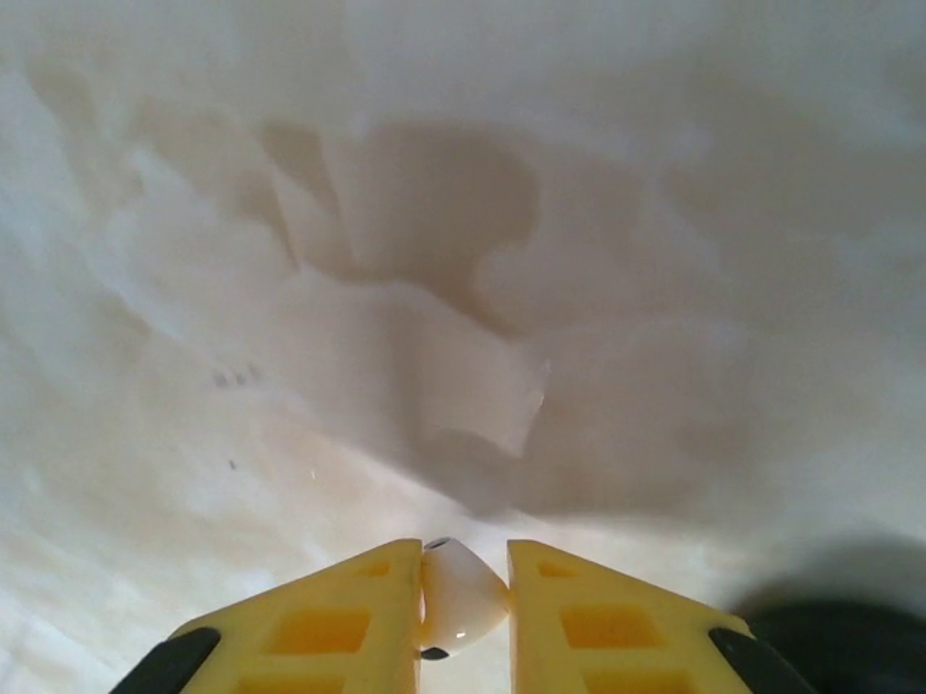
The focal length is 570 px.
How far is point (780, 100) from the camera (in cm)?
6.4
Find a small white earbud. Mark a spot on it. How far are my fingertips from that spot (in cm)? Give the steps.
Where the fingertips would meet: at (467, 567), depth ≈ 9.3 cm
Small white earbud: at (460, 600), depth ≈ 9.2 cm
Forward = object depth − fingertip depth = 9.2 − 9.3 = -0.1 cm
Right of the fingertips ≈ -0.1 cm
Down from the fingertips ≈ 0.5 cm
Distance = √(forward² + right² + down²) = √((-0.1)² + (-0.1)² + 0.5²) = 0.5 cm
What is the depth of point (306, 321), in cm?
9.2
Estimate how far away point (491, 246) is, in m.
0.08
